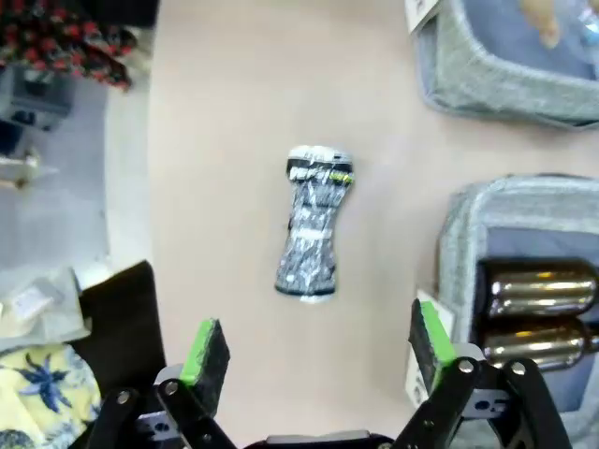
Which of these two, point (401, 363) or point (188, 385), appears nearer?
point (188, 385)

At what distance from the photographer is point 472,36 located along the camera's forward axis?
0.531 feet

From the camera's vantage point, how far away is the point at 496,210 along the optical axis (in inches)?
10.48

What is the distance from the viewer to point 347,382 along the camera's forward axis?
32.9cm

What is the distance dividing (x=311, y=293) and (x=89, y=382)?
39.0cm

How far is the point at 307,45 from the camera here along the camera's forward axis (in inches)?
12.06

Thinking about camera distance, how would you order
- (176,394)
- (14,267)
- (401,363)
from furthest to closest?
(14,267) > (401,363) > (176,394)

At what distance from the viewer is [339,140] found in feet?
1.01

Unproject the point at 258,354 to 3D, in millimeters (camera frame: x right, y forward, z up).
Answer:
(-45, 353, -137)

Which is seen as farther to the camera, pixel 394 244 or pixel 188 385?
pixel 394 244

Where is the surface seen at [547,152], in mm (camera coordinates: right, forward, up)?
(232, 254, 73)

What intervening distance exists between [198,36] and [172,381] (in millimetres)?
374

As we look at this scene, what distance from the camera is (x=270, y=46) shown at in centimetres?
31.7

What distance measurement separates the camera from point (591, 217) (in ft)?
0.79

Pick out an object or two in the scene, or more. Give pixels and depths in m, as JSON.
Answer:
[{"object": "black can", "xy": [315, 224], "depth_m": 0.280}, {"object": "table", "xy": [235, 140], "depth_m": 0.337}]

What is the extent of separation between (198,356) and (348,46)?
0.30 metres

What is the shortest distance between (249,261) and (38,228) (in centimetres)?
209.5

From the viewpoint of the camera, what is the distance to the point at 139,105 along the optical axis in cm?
141.3
